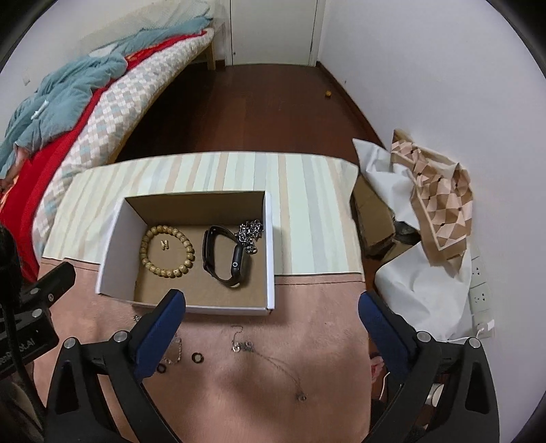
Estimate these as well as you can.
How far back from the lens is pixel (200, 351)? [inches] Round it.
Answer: 8 in
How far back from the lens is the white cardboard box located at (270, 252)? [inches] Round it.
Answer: 7 in
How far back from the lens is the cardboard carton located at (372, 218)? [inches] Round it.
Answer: 26 in
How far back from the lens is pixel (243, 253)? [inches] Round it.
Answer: 9 in
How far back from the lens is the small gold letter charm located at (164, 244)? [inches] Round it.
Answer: 10 in
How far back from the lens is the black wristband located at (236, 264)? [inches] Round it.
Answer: 9 in
